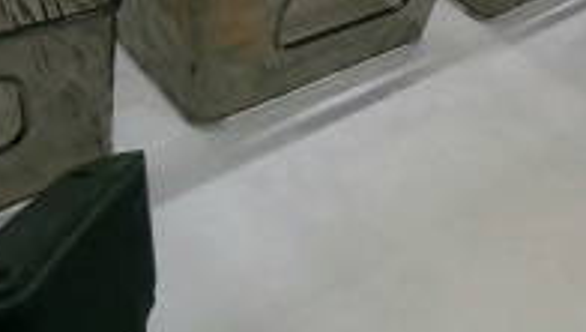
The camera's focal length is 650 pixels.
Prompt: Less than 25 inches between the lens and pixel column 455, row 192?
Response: yep

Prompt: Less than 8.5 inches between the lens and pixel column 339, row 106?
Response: nope

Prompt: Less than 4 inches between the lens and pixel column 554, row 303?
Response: nope

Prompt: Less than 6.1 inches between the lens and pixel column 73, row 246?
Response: yep

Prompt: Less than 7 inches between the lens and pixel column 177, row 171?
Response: nope

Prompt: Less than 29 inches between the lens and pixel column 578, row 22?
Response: yep

